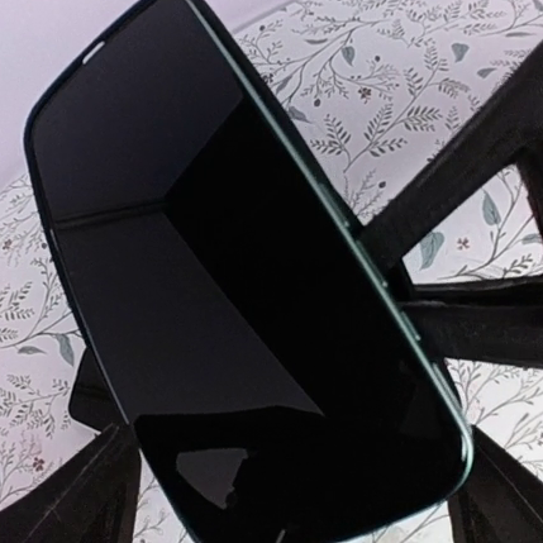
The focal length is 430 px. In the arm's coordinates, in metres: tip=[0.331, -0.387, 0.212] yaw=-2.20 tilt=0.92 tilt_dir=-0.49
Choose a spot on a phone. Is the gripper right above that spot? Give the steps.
Phone: at (290, 410)
Going straight down, the gripper lands at: (292, 452)
Offset right in the image ≈ 0.002 m
Offset up in the image ≈ 0.009 m
Image right, in the arm's axes = (cos(yaw), sin(yaw)) = (cos(-2.20), sin(-2.20)) = (-0.589, -0.808)
Image up, in the arm's axes = (-sin(yaw), cos(yaw)) = (0.808, -0.589)
Move = offset right · image right + offset up · image up = 0.002 · (-0.589, -0.808) + 0.009 · (0.808, -0.589) = (0.006, -0.007) m
New position = tip + move = (0.331, -0.387) + (0.006, -0.007) = (0.337, -0.394) m
Length of the move = √(0.006² + (-0.007)²) = 0.009 m
Lined up (within 0.02 m)? 0.009 < 0.02, so yes
